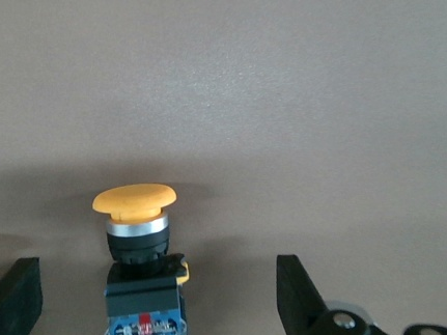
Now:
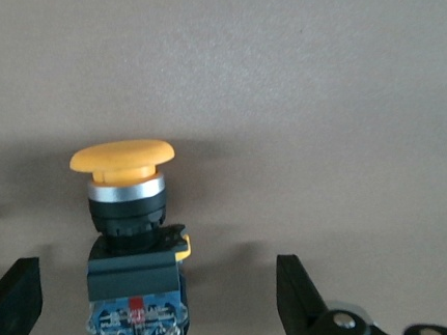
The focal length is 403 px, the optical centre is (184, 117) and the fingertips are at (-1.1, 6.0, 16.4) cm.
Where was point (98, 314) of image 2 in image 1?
[113, 328]
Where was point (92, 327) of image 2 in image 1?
out of view
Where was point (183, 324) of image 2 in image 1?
out of view
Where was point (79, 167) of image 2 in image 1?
[100, 208]
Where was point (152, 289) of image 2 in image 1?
[158, 307]
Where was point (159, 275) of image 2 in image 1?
[163, 295]
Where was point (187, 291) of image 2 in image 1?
[186, 309]
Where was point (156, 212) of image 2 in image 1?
[161, 244]
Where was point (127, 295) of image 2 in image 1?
[138, 312]
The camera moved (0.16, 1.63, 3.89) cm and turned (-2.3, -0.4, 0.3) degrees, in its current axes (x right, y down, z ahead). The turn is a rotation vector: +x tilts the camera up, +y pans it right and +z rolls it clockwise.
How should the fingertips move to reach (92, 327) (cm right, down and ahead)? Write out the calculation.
Match in image 1: out of view, so can't triangulate
Estimated depth ≈ 14.8 cm
Right of the camera = (x − centre x) × depth ÷ focal length = (92 − 184) × 14.8 ÷ 403 = -3.4 cm
Down from the camera = (y − centre y) × depth ÷ focal length = (327 − 117) × 14.8 ÷ 403 = 7.7 cm
Offset = (right, down, depth) − fingertips = (-3.4, 7.7, 14.8) − (-1.1, 6.0, 16.4) = (-2.3, 1.7, -1.6) cm
Between the fingers? maybe
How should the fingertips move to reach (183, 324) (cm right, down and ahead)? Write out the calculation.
Match in image 1: out of view, so can't triangulate
Estimated depth ≈ 15.1 cm
Right of the camera = (x − centre x) × depth ÷ focal length = (183 − 184) × 15.1 ÷ 403 = 0.0 cm
Down from the camera = (y − centre y) × depth ÷ focal length = (324 − 117) × 15.1 ÷ 403 = 7.8 cm
Offset = (right, down, depth) − fingertips = (0.0, 7.8, 15.1) − (-1.1, 6.0, 16.4) = (1.1, 1.8, -1.3) cm
Between the fingers? maybe
